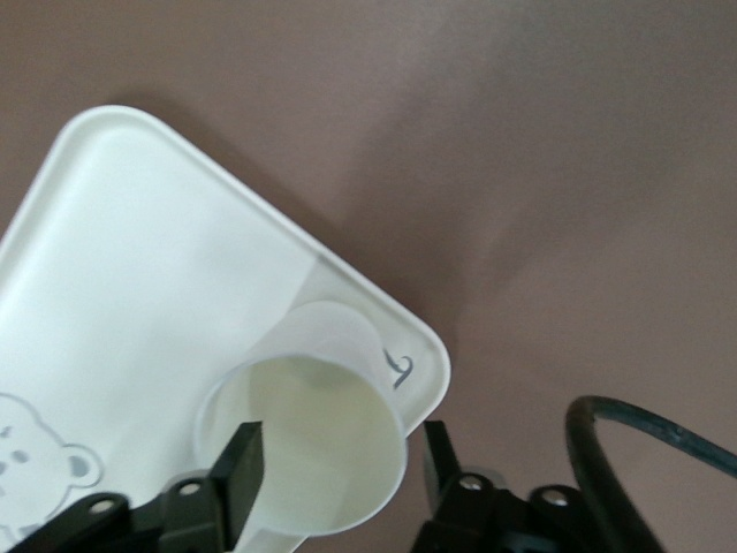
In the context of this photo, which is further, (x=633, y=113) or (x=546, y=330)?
(x=546, y=330)

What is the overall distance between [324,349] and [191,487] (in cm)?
6.1

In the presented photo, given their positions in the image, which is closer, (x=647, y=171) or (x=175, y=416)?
(x=647, y=171)

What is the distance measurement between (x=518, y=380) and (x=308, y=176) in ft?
0.508

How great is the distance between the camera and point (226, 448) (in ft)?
0.444

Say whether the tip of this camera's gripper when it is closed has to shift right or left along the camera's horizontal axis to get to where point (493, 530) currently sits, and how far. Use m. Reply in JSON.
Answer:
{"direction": "right", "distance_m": 0.039}

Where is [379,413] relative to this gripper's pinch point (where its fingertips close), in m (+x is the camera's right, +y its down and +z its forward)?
(0.015, 0.001, 0.037)

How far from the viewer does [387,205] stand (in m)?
0.217

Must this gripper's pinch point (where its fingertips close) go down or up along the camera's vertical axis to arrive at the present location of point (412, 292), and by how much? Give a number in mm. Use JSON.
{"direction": "up", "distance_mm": 53}

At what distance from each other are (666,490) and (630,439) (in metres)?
0.044

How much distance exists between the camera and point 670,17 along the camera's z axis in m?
0.189

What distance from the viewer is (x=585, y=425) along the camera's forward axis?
115 mm

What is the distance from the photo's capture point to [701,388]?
0.787 ft

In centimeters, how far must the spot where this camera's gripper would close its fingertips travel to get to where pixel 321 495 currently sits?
3.3

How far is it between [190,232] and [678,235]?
9.41 inches

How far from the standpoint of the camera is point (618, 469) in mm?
257

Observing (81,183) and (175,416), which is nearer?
(81,183)

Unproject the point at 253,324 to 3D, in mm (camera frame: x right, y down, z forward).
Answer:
(-61, 24, 231)

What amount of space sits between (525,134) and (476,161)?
0.025 metres

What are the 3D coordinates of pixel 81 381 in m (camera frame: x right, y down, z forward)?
(-0.162, 0.058, 0.247)

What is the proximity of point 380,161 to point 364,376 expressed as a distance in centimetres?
10.6

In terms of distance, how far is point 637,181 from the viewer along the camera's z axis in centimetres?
20.9

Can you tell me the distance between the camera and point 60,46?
0.201 m

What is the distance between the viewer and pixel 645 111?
20.0cm

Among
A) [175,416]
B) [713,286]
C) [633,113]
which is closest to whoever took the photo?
[633,113]

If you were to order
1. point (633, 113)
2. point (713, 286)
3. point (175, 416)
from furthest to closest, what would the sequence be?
point (175, 416) → point (713, 286) → point (633, 113)

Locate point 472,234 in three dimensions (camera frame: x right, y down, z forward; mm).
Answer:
(50, -22, 220)
